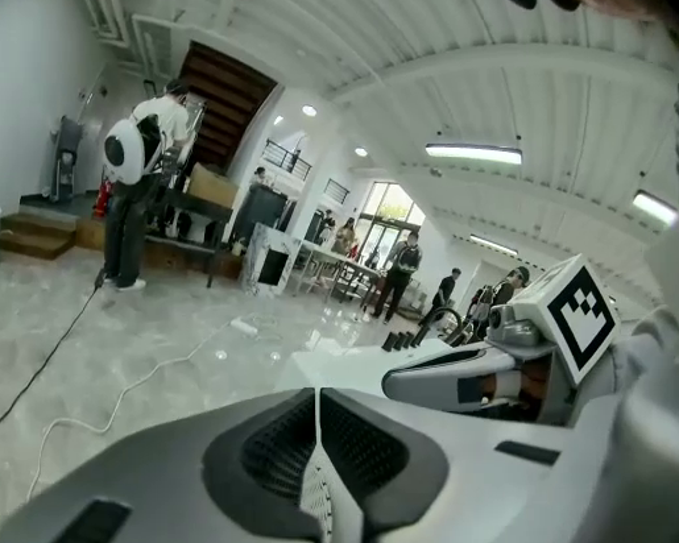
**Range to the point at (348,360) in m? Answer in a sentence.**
The depth of the point at (348,360) is 0.63 m.

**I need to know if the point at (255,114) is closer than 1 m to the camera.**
Nope.

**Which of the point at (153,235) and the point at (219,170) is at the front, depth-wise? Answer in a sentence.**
Measured from the camera, the closer of the point at (153,235) and the point at (219,170) is the point at (153,235).

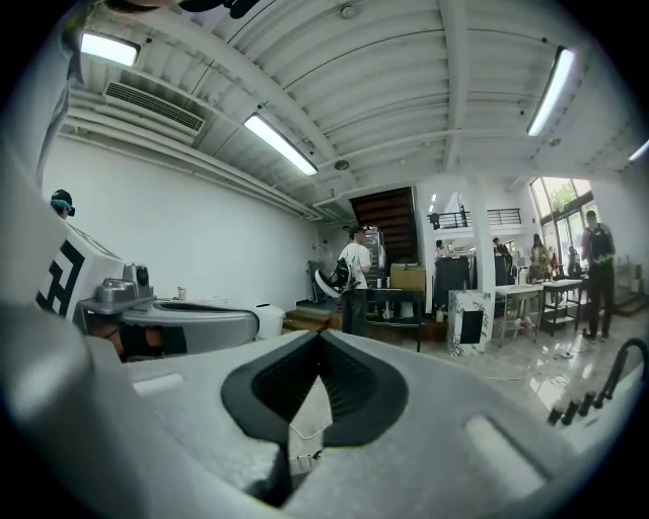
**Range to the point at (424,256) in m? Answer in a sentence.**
The depth of the point at (424,256) is 2.41 m.

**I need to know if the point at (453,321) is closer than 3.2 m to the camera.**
Yep.

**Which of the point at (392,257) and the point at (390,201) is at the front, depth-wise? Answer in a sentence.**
Measured from the camera, the closer of the point at (392,257) and the point at (390,201) is the point at (390,201).

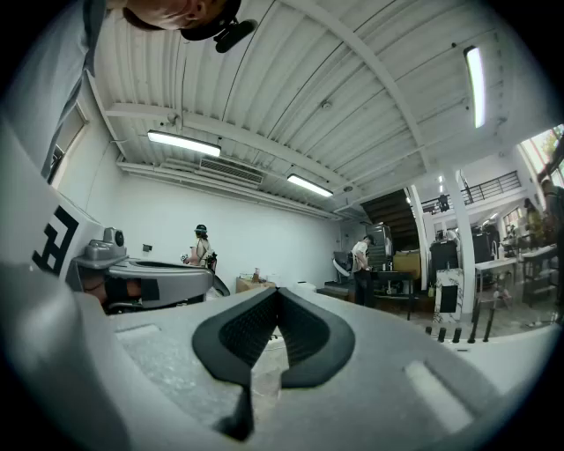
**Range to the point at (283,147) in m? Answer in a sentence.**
The depth of the point at (283,147) is 2.03 m.

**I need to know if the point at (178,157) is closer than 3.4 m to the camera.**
Yep.

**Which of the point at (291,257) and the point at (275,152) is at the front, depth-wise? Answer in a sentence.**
Measured from the camera, the closer of the point at (291,257) and the point at (275,152) is the point at (275,152).

